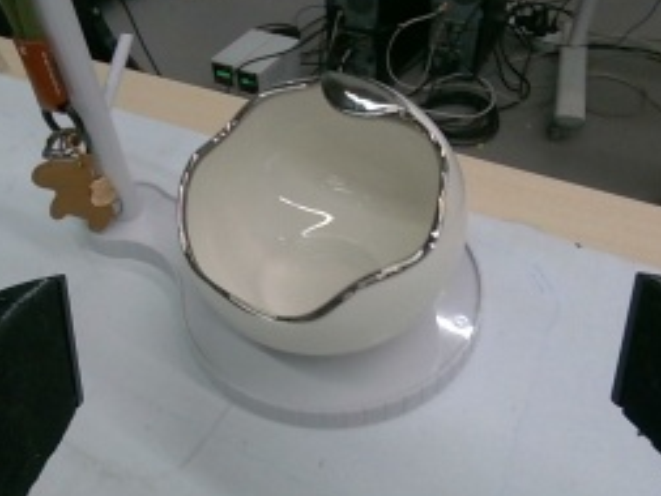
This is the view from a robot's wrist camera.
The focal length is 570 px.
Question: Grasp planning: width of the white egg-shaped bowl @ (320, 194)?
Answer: 12.3 cm

